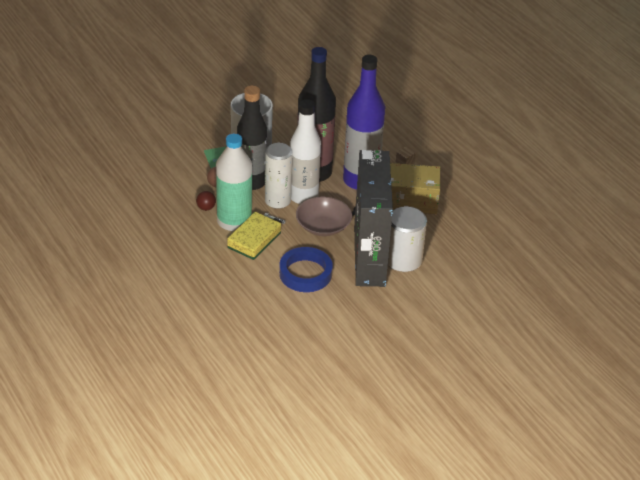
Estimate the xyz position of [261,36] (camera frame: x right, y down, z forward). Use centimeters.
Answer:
(-13.6, -47.4, 343.2)

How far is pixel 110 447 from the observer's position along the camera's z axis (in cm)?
250.6

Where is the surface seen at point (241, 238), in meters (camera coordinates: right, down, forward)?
(-0.153, -0.003, 2.872)

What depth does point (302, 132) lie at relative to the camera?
2.888 m

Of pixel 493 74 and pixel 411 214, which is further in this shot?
pixel 493 74

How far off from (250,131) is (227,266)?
28.0 cm

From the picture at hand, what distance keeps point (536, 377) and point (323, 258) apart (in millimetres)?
474

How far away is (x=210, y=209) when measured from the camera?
9.703 feet

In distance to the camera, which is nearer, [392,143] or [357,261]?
[357,261]

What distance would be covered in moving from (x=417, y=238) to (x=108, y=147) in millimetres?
728

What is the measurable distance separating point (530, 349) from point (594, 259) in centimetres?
29.2

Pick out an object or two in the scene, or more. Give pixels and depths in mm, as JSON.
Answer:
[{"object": "ball", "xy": [205, 200], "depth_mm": 2940}, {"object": "can", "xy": [278, 175], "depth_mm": 2917}]

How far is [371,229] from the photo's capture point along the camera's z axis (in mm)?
2723

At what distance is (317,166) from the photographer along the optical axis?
2944mm

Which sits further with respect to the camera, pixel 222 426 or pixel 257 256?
pixel 257 256

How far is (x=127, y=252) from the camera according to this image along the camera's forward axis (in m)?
2.868

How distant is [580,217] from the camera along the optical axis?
2.994 metres

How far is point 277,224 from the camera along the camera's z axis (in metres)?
2.906
